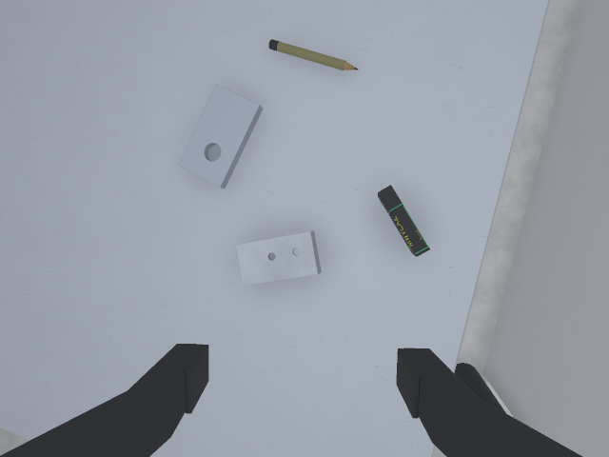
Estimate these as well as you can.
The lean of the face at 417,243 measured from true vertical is 90°.
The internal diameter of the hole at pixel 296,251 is 0.9cm.
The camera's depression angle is 78°.
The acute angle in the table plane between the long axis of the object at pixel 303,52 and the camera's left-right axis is 21°.
